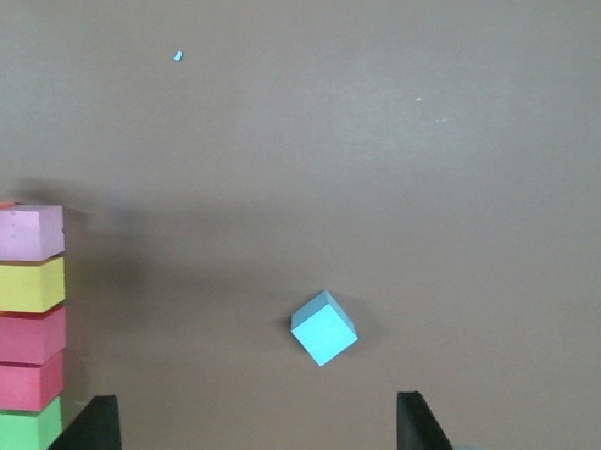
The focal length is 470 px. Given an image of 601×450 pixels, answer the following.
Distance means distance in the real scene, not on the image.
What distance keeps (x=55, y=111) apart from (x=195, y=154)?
0.623 feet

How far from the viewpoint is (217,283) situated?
0.631 meters

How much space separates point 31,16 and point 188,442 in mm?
606

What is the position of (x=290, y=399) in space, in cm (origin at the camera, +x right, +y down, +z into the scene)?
(-1.4, 24.3, 65.4)

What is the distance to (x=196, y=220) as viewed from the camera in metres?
0.619

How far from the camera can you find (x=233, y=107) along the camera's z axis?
0.598 meters

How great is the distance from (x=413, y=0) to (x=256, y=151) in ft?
0.877

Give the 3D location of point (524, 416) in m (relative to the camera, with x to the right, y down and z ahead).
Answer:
(0.310, 0.265, 0.654)

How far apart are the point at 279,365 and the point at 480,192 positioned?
35.3 centimetres

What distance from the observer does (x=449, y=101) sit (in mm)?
595

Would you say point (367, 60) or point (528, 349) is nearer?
point (367, 60)

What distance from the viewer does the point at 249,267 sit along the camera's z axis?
0.628m

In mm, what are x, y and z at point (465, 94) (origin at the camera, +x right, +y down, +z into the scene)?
(206, -163, 594)

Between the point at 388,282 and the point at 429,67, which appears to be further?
the point at 388,282

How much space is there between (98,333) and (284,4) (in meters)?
0.500

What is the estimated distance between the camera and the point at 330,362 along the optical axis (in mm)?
645

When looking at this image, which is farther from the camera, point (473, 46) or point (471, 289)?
point (471, 289)

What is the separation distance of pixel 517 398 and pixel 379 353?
202mm

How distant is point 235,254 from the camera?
0.625 metres

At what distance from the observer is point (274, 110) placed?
598 millimetres

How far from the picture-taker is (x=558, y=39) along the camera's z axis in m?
0.583
